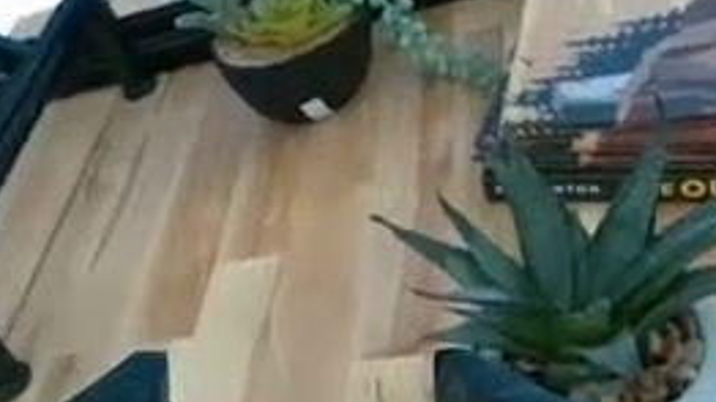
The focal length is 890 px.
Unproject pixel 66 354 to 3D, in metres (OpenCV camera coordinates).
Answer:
(-0.166, 0.087, 0.482)

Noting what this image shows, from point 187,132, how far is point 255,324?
20.7 centimetres

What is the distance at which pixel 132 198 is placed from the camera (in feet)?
1.901

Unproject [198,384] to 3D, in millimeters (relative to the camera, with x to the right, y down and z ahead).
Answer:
(-82, 93, 438)

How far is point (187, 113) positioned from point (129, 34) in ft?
0.356

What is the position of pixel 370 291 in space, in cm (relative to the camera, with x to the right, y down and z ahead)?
(0.4, 4.7, 45.9)

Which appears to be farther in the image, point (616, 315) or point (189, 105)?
point (189, 105)

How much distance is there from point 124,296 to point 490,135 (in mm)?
228

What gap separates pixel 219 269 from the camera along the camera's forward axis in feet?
1.640

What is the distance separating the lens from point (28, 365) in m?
0.482

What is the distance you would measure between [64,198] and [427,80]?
0.260 meters

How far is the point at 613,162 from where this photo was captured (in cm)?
43.8

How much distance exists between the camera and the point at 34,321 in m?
0.511

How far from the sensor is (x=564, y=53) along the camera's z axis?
0.486 m

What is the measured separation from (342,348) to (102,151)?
288 millimetres

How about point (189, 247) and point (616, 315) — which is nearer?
point (616, 315)

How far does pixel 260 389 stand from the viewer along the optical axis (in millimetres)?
426

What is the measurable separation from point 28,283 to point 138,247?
7.7cm

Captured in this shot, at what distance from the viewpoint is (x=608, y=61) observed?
46.9cm

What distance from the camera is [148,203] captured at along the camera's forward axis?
1.867ft
